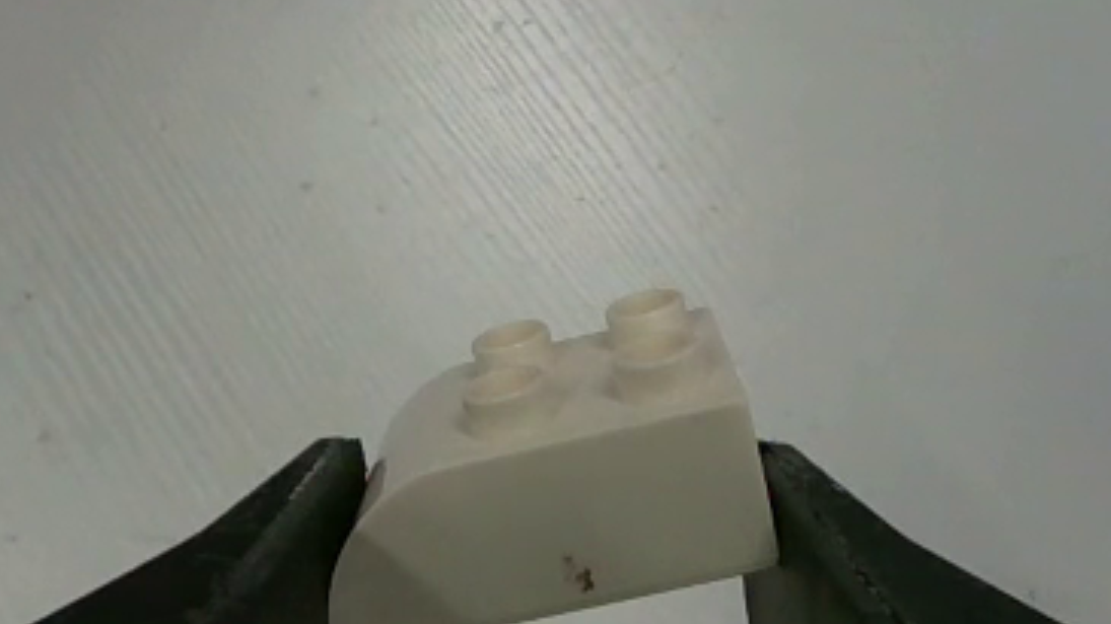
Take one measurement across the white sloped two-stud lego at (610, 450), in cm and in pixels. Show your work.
True size ≈ 4.0 cm
Endpoints: (365, 503), (749, 421)
Size in pixels = sqrt((749 - 365)^2 + (503 - 421)^2) = 393 px
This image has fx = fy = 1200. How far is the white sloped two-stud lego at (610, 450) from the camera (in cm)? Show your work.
Distance from the camera = focal length * true size / size in pixels = 1200 * 4.0 / 393 = 12.2 cm
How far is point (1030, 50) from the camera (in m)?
0.338
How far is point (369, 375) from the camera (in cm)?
30.0
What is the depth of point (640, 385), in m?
0.126
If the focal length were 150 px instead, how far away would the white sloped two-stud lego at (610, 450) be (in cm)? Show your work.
Distance from the camera = focal length * true size / size in pixels = 150 * 4.0 / 393 = 1.5 cm
